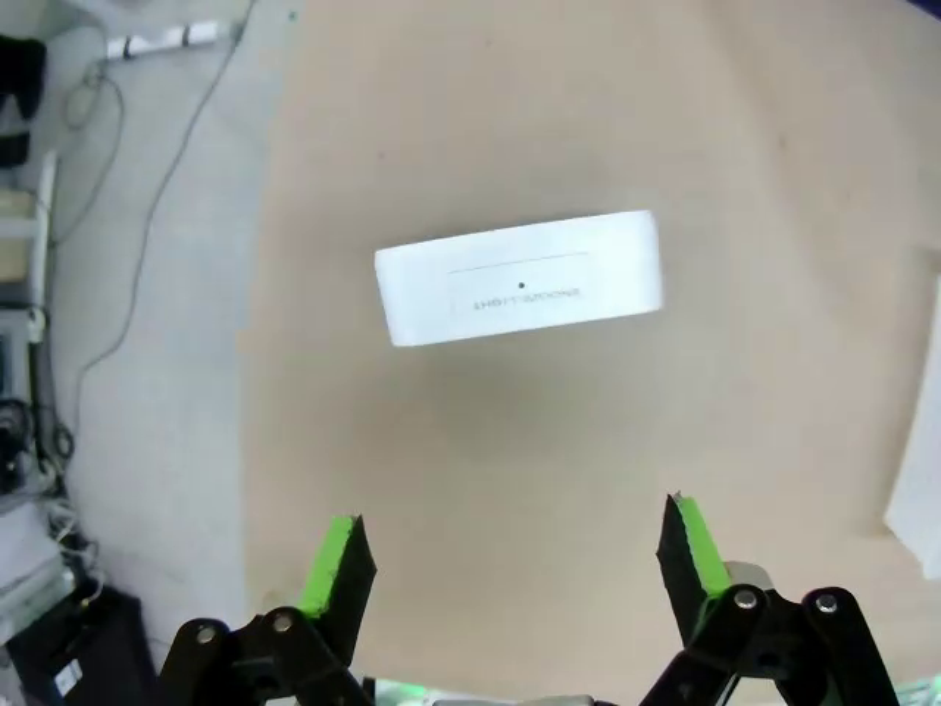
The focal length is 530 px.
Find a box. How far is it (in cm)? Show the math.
Position in the image: (518, 278)
Endpoints: (381, 299), (659, 258)
Apparent size = √((659 - 381)² + (299 - 258)²) = 281 px
Physical size ≈ 13.4 cm
Depth = focal length · physical size / apparent size = 530 · 13.4 / 281 = 25.3 cm
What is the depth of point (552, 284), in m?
0.24
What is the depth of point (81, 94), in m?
1.16
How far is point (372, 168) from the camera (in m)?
0.31
